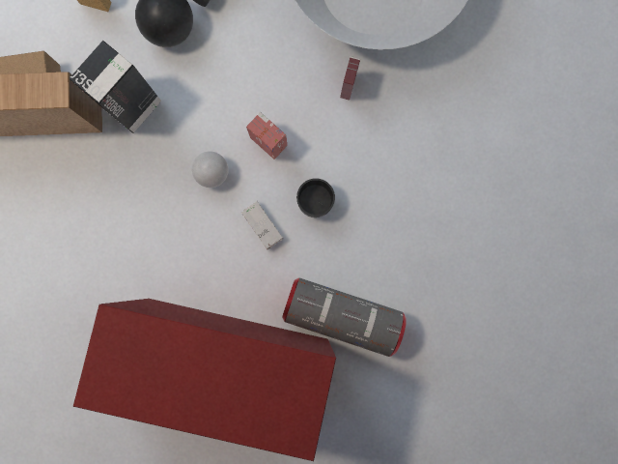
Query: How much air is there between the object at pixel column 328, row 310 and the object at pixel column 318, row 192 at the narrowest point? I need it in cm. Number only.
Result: 7.2
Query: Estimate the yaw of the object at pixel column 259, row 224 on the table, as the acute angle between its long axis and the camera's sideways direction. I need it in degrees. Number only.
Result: 55
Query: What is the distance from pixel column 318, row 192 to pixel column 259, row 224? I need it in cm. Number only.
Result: 8.1
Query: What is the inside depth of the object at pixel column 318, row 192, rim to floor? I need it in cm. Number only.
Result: 2.6
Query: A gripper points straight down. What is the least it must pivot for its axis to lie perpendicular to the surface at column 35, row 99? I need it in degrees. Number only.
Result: 0
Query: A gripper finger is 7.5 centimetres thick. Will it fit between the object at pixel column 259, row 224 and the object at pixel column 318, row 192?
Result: no
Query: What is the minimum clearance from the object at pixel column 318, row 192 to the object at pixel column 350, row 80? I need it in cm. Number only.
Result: 10.9
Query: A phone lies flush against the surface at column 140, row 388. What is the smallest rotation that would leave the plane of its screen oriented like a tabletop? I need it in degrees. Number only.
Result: 0
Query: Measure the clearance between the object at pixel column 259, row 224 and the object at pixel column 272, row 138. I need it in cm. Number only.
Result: 5.6
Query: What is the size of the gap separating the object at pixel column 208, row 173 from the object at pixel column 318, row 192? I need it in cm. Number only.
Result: 8.5
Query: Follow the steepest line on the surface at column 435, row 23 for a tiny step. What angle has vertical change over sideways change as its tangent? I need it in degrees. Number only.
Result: 57
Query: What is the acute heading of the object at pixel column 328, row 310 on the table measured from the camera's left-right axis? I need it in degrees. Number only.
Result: 18
